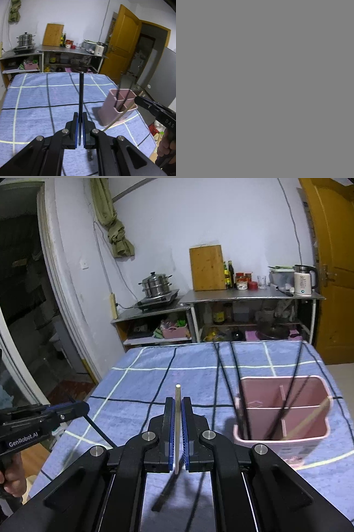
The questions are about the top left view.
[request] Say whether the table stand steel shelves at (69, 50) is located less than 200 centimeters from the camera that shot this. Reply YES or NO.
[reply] YES
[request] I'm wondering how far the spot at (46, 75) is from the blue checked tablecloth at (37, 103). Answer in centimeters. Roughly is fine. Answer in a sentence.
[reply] The direct distance between the blue checked tablecloth at (37, 103) and the spot at (46, 75) works out to 25 centimeters.
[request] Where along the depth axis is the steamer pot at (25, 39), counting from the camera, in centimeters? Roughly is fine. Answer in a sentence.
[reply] The steamer pot at (25, 39) sits 80 centimeters from the camera.
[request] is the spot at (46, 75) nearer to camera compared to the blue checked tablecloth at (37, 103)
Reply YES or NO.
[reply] NO
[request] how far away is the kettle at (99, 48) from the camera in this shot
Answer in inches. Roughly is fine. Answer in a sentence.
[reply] The range from the camera to the kettle at (99, 48) is 51 inches.
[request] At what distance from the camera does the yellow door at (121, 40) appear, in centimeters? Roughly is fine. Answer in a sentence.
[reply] The range from the camera to the yellow door at (121, 40) is 142 centimeters.
